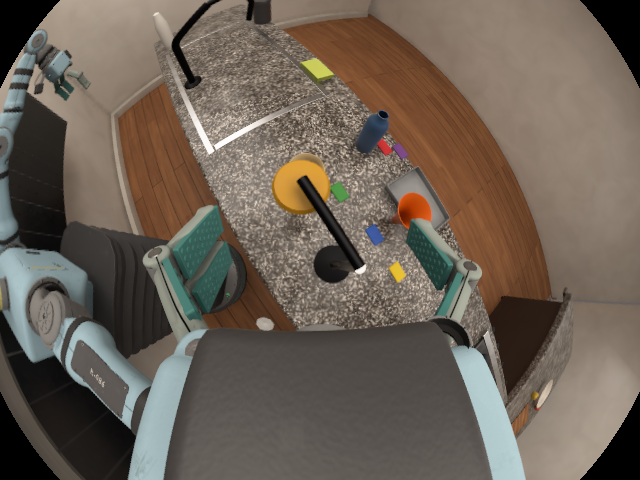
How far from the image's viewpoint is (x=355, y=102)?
0.692 metres

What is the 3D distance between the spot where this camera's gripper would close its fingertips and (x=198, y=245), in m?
0.070

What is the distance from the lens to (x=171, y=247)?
3.29 inches

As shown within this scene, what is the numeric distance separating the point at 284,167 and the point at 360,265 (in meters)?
0.226

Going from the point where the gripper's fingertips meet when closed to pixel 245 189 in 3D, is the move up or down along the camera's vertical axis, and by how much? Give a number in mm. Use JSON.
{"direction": "up", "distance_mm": 150}

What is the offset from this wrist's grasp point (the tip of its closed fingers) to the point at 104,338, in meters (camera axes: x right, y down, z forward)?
(-0.288, 0.137, 0.025)

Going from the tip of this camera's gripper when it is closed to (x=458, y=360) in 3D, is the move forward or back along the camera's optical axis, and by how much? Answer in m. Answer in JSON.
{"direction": "back", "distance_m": 0.098}

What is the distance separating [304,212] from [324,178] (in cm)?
7.5

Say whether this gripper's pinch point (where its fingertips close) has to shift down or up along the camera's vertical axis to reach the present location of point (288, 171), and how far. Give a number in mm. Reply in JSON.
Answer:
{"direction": "up", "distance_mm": 123}

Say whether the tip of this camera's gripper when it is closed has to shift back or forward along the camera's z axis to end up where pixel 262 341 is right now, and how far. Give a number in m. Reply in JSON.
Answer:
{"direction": "back", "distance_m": 0.112}

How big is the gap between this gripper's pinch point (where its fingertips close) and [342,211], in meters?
0.522

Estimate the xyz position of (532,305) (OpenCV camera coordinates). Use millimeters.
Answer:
(2037, 628, 1245)

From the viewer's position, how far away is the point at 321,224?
632 mm

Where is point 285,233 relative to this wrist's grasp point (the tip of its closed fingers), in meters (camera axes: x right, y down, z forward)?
(-0.099, -0.014, 0.485)

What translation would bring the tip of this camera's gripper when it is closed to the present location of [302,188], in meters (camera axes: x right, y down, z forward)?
(-0.027, -0.081, 0.216)

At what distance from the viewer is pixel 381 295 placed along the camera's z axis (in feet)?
2.078

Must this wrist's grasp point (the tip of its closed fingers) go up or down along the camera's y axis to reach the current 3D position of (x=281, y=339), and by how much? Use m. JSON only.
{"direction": "down", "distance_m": 0.016}

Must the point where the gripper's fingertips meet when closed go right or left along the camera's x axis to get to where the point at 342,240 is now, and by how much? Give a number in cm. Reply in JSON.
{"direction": "right", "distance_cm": 3.8}

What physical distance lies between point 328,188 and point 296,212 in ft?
0.246

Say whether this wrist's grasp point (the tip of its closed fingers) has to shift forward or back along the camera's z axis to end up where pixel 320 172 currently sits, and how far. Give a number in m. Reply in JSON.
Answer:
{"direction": "forward", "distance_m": 0.256}
